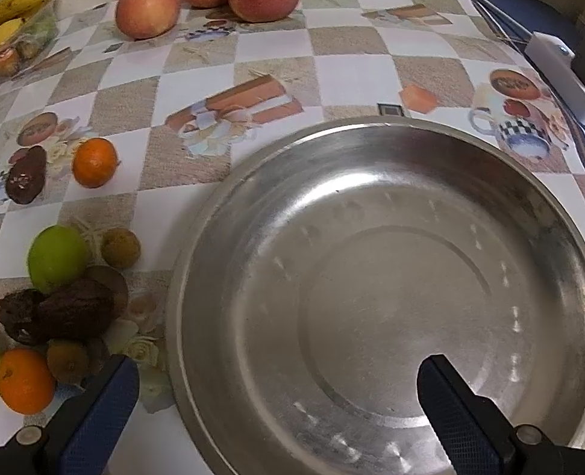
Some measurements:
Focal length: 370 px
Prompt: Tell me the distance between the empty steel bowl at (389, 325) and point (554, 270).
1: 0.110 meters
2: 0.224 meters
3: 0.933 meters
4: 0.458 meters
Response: 1

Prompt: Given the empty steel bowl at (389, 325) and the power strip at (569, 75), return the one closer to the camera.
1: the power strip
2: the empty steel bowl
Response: 2

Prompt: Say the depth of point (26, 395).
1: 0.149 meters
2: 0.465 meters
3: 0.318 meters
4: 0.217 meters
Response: 1

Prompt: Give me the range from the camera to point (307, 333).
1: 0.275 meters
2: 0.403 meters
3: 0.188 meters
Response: 3

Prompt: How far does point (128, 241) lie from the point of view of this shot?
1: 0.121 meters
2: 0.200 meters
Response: 2

